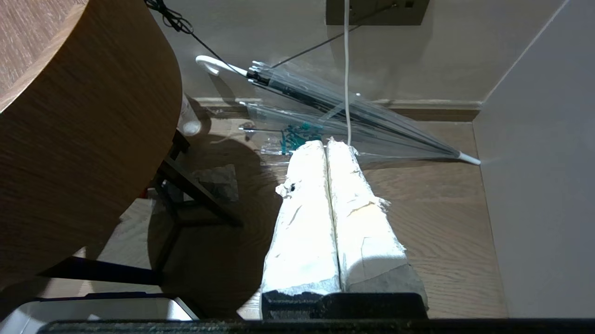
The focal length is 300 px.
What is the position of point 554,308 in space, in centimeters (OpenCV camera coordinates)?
(43.6, 23.1, 50.0)

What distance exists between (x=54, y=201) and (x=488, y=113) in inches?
32.83

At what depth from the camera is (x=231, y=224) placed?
0.700 m

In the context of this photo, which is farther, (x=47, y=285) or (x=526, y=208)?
(x=47, y=285)

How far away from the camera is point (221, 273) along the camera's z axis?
69.1 cm

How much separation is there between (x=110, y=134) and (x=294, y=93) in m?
0.452

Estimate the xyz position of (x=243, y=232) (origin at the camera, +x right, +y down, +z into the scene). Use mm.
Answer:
(-133, 147, 725)

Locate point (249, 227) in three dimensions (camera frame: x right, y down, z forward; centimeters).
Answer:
(-11.9, 13.5, 73.0)

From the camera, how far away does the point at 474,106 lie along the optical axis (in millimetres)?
759

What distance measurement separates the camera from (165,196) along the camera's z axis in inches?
29.34

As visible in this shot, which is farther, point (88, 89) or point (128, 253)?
point (128, 253)

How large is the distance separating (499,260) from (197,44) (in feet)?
2.671

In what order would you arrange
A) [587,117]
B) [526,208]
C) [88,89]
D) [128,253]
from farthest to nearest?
[128,253] > [526,208] > [587,117] > [88,89]

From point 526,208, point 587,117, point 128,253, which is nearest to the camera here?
point 587,117

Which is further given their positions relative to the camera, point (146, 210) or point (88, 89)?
point (146, 210)

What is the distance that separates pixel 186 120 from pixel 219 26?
34.1 centimetres

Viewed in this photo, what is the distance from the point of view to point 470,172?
75.2cm

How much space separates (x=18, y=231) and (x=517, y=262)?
2.542ft

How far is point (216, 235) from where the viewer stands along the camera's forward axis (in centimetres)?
72.5

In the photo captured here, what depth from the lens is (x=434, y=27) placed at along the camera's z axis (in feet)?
1.803

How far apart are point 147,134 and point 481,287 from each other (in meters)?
0.727

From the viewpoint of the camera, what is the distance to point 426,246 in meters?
0.694

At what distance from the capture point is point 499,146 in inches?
26.33
